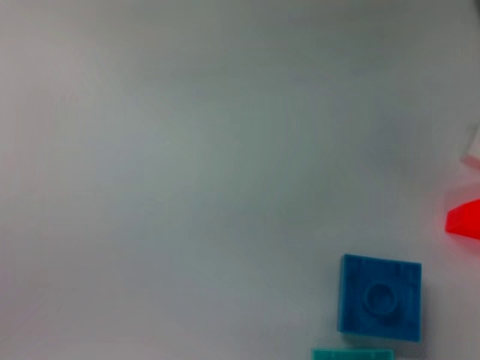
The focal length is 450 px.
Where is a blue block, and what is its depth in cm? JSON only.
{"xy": [379, 296], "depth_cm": 19.4}
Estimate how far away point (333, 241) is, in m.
0.210
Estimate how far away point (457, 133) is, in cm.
22.5
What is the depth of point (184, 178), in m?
0.218
